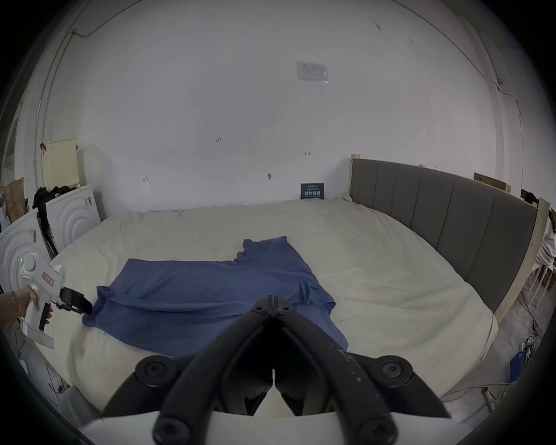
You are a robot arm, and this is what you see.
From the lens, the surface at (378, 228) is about six hundred fifty-nine millimetres away.
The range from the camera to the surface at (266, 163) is one thousand one hundred twenty-seven millimetres.
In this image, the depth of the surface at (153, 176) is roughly one thousand fifty-three millimetres.
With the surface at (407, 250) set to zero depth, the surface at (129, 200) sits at six hundred seven millimetres.
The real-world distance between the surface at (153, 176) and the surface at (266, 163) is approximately eight hundred seventy-five millimetres.
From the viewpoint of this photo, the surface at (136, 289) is three hundred fifty-seven millimetres away.
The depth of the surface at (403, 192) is six hundred eight millimetres.
